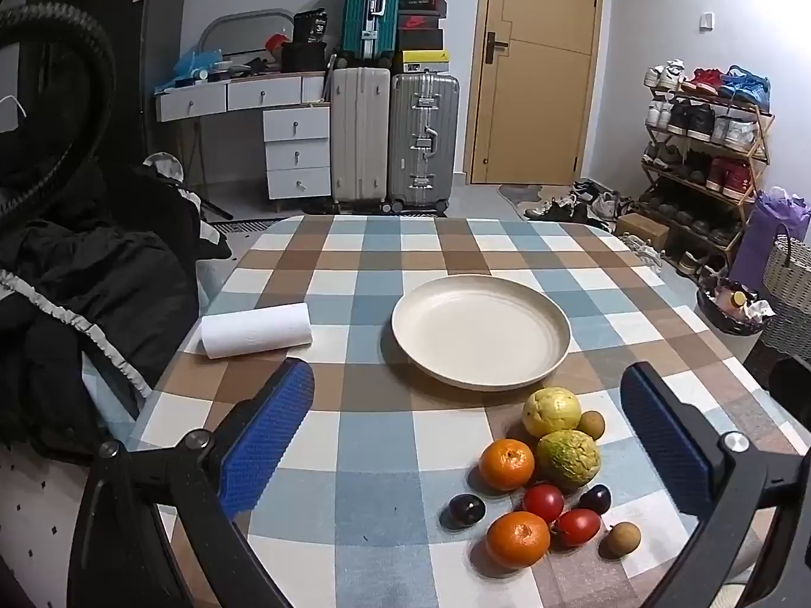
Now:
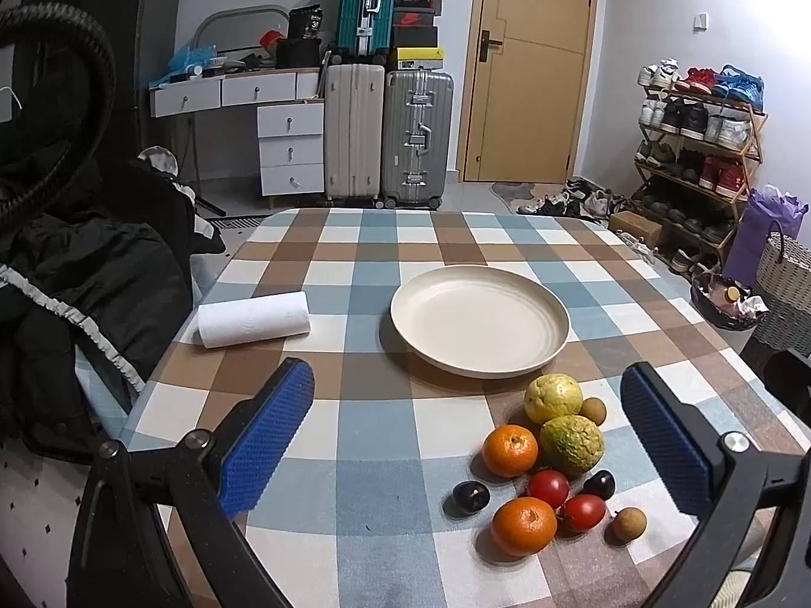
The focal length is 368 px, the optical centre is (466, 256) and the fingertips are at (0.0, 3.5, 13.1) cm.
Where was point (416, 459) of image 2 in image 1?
[414, 472]
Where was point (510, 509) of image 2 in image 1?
[503, 523]
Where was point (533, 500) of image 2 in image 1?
[527, 515]
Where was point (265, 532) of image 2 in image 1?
[265, 540]
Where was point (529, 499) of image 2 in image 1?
[523, 514]
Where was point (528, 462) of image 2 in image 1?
[524, 476]
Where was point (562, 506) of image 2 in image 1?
[556, 521]
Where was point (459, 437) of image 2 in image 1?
[457, 451]
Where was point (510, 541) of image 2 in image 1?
[503, 554]
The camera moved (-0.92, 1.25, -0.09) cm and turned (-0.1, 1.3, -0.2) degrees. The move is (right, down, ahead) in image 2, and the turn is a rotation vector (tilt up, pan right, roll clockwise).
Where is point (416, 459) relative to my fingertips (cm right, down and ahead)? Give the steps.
Same point in image 1: (414, 472)
Lens distortion: too large to triangulate
Estimated depth ≈ 27.8 cm
Right of the camera ≈ -4.2 cm
Down from the camera ≈ 17.3 cm
From the fingertips = (right, down, depth) − fingertips = (-4.2, 17.3, 27.8) − (0.0, 3.5, 13.1) = (-4.2, 13.8, 14.7) cm
If I closed now, would that point be between the fingertips? no
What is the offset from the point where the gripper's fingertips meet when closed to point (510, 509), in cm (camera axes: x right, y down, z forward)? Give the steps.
Same point in image 1: (503, 523)
Lens distortion: large, but it mostly cancels out here
Corrected for the turn = (503, 523) rotated by (0.1, -1.3, 0.2) degrees = (494, 522)
Shift in x = 494 − 510 = -16 px
Pixels from centre = 494 − 466 = 28 px
Depth = (focal length × move right − pixels from centre × move ahead) / shift = (368 × (-0.92) − 28 × (-0.09)) / (-16) = (-338.56 − (-2.52)) / (-16) = -336.04 / (-16) = 21.0 cm
Right of the camera ≈ 3.1 cm
Down from the camera ≈ 17.5 cm
From the fingertips = (right, down, depth) − fingertips = (3.1, 17.5, 21.0) − (0.0, 3.5, 13.1) = (3.1, 14.0, 7.9) cm
If I closed now, would that point be between the fingertips? no
